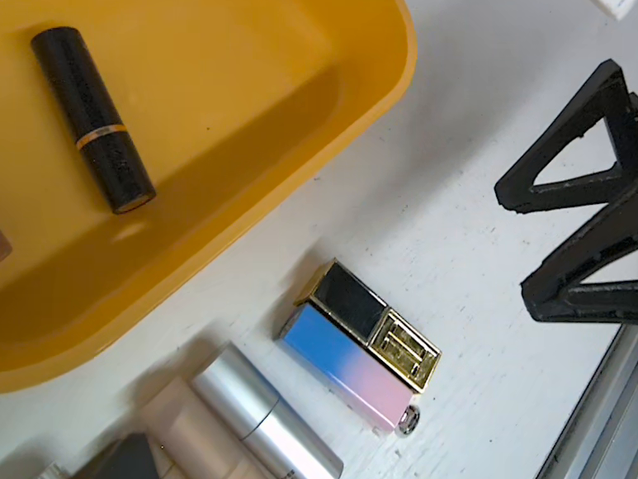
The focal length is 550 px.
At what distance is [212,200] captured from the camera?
0.956 feet

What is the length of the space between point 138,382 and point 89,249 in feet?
0.185

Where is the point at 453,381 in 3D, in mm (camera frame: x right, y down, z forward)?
(77, 74, 316)

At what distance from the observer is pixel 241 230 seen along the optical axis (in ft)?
0.744

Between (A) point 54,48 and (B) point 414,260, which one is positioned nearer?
(A) point 54,48

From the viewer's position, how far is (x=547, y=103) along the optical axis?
395 mm

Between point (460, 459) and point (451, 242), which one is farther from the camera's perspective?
point (451, 242)

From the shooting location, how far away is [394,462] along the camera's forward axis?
0.296 m

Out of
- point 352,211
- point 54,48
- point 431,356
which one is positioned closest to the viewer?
point 54,48

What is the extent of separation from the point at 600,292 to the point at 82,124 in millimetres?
223

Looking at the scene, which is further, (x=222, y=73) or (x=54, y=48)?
(x=222, y=73)

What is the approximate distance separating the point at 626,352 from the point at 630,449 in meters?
0.057

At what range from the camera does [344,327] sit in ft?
0.917

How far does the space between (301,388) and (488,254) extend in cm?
13.7

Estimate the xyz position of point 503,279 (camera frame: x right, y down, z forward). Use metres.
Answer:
(0.118, 0.025, 0.344)

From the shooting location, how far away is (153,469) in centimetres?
11.1

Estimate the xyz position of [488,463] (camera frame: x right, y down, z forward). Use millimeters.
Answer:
(95, 115, 313)

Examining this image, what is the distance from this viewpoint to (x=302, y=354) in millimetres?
275

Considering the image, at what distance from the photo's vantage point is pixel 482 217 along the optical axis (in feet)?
1.142

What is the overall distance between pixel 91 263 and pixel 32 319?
0.088 ft

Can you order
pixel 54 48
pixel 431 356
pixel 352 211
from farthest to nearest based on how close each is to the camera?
pixel 352 211
pixel 431 356
pixel 54 48

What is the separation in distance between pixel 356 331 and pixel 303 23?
17.1 centimetres

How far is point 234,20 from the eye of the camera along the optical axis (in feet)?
1.035
